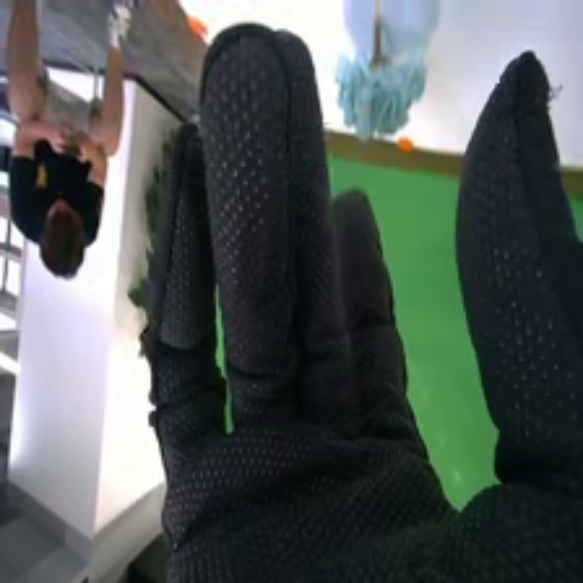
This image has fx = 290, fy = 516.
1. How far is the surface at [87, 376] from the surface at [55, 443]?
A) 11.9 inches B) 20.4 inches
B)
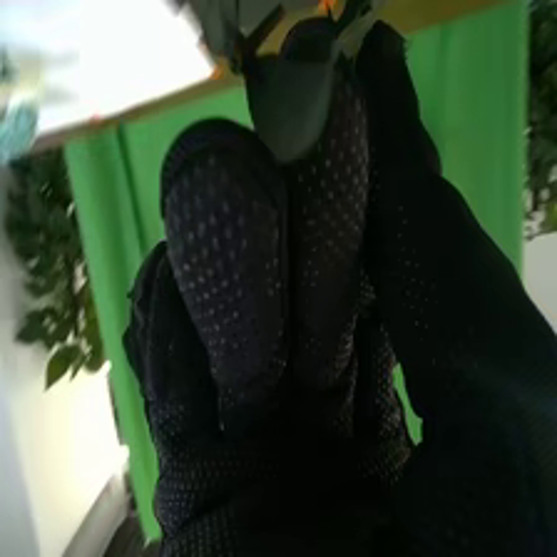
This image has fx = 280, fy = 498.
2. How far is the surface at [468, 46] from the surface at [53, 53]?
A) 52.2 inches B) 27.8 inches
A)
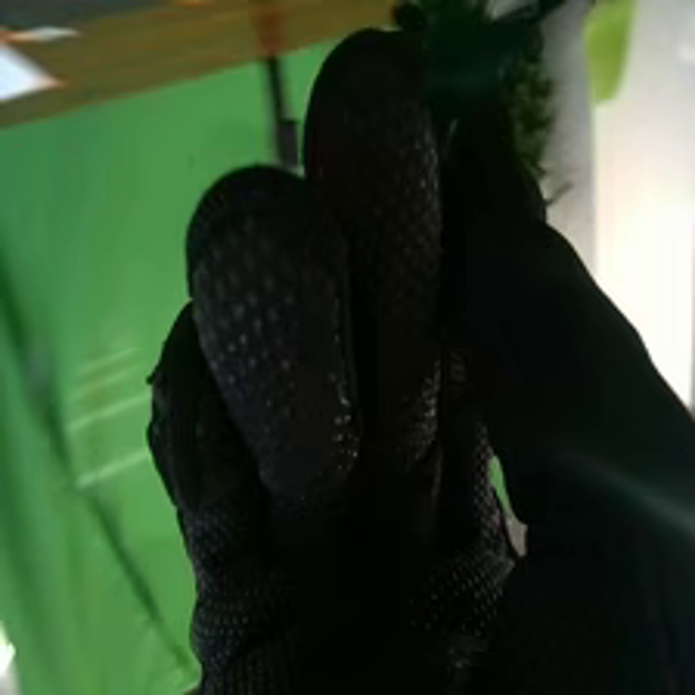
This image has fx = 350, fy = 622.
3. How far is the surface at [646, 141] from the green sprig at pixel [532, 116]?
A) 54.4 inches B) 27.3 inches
B)
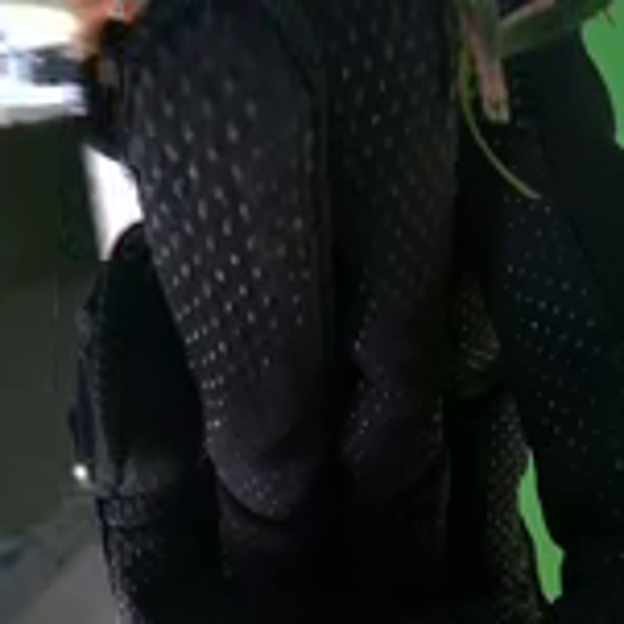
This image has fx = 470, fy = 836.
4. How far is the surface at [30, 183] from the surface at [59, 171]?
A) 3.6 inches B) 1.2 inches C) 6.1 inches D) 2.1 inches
D)
